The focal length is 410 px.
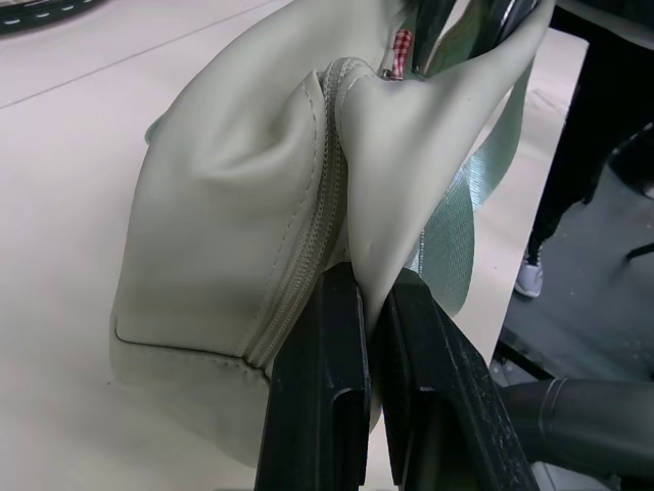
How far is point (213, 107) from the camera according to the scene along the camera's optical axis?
100 mm

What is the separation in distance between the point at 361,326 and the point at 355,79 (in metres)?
0.07

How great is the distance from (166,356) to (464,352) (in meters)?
0.08

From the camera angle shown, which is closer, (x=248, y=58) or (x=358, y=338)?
(x=358, y=338)

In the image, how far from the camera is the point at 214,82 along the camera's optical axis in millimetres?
102

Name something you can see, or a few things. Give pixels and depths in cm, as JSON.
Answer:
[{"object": "zipper", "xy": [332, 153], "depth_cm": 9.7}]

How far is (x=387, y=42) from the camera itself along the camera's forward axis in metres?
0.14

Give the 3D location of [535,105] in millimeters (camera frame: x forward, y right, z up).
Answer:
(443, 233, 156)

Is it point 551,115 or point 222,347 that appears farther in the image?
point 551,115

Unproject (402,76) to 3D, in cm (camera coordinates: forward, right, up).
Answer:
(13.1, 2.5, 5.5)

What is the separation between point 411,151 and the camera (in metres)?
0.09

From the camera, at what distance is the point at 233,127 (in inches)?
4.02

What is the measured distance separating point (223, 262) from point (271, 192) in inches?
0.83

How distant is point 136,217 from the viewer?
0.321ft

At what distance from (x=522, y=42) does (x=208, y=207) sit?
9.0 cm

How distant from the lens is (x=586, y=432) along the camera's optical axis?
40.0 centimetres

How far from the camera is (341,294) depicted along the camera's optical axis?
73 millimetres

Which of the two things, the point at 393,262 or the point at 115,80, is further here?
the point at 115,80
